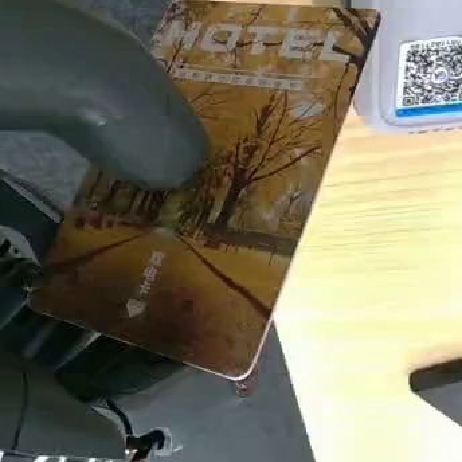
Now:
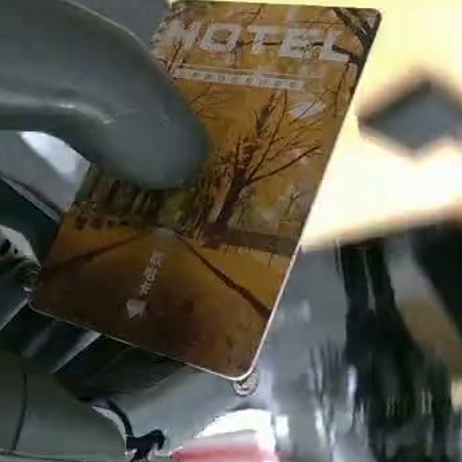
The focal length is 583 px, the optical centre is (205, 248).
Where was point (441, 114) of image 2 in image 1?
out of view
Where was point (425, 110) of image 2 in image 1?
out of view
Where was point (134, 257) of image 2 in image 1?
moved
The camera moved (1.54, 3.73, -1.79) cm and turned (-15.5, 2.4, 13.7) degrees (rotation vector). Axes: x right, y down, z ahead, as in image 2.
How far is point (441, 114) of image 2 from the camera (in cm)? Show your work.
Match in image 1: out of view, so can't triangulate
Estimated depth ≈ 39.2 cm
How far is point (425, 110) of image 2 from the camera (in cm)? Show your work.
Match in image 1: out of view, so can't triangulate
Estimated depth ≈ 38.5 cm
